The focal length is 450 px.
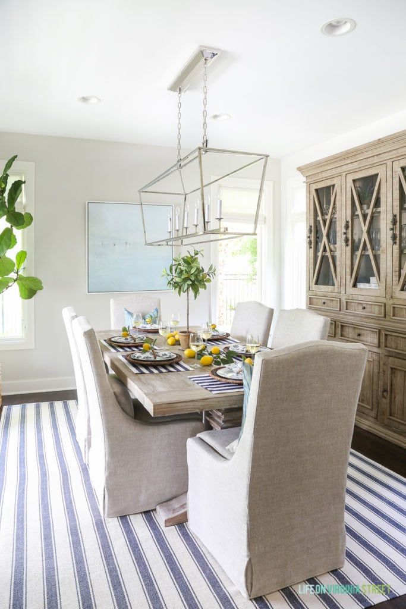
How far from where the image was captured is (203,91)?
3.38 m

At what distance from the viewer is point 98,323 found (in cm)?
490

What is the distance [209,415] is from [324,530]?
939 millimetres

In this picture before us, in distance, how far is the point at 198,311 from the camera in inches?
209

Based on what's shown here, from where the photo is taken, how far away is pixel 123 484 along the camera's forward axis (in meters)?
2.30

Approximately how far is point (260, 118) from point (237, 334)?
1.96 metres

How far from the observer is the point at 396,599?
177 cm

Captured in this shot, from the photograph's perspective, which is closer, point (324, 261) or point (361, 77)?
point (361, 77)

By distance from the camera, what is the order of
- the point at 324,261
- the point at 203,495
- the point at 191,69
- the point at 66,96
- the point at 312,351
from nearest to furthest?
the point at 312,351 < the point at 203,495 < the point at 191,69 < the point at 66,96 < the point at 324,261

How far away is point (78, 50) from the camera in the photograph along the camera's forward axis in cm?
275

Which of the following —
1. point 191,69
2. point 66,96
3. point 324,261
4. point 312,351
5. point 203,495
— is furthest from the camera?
point 324,261

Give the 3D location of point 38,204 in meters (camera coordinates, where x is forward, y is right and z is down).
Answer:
(4.61, -1.67, -1.02)

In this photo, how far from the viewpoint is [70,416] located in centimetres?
393

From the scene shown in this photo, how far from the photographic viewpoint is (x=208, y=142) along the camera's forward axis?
195 inches

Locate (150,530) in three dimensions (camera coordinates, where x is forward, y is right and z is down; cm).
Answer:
(221, -26, 110)

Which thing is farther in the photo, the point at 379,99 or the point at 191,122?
the point at 191,122

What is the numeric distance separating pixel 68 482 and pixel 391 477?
1.99 meters

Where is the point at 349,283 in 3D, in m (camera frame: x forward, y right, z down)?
(3.78, 1.22, -0.17)

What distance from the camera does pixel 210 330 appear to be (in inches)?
124

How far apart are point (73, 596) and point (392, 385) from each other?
2552 millimetres

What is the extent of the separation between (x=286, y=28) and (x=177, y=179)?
109 inches

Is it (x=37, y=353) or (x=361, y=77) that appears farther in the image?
(x=37, y=353)

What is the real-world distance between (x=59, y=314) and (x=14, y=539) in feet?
9.30
